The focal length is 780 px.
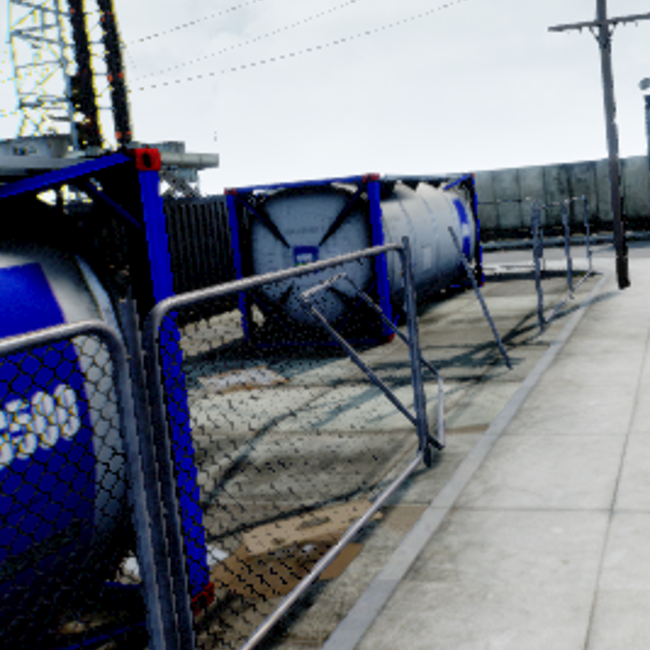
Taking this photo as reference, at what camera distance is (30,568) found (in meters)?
4.54

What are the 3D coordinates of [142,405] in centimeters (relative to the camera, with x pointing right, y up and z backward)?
(-80, -35, -394)

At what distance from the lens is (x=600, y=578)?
498cm

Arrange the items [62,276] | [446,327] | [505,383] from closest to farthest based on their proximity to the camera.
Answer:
1. [62,276]
2. [505,383]
3. [446,327]

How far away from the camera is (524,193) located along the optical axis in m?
35.3

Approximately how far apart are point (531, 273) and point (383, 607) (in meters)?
18.6

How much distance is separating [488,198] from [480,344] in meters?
24.7

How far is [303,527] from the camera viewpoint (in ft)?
21.8

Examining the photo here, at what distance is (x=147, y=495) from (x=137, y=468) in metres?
0.19

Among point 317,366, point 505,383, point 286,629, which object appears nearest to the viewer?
point 286,629

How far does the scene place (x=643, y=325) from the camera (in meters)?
12.7

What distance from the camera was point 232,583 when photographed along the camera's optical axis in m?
5.90

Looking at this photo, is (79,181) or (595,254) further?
(595,254)

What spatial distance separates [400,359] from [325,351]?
187cm

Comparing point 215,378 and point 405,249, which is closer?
point 405,249

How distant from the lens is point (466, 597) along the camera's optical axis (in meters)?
5.08

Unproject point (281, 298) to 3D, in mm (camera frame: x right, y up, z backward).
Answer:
(-691, 545, -14981)

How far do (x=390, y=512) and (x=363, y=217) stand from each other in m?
8.24

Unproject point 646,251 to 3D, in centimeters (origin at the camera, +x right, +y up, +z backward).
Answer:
(1153, 260, -2618)

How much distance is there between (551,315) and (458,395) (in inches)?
185

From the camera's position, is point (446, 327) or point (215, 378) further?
point (446, 327)

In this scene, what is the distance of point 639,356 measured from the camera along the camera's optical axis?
10555 mm

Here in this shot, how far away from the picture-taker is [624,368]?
10.0m
